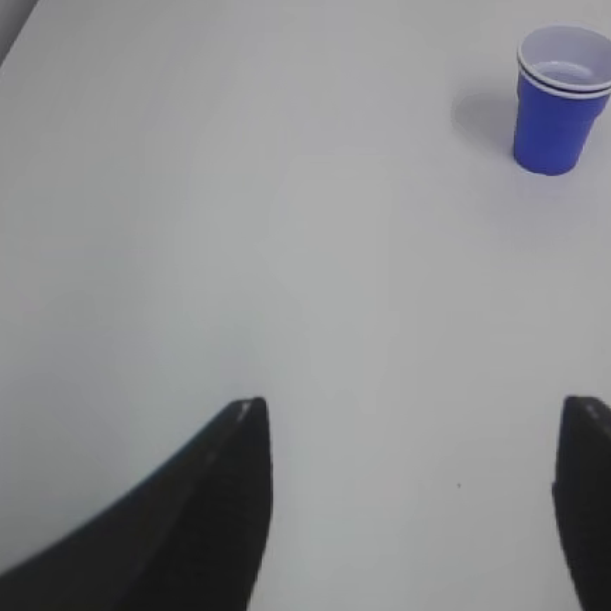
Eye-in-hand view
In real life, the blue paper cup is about 10.1 centimeters long.
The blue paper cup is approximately 5.8 centimeters in width.
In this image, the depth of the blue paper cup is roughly 44.8 centimeters.
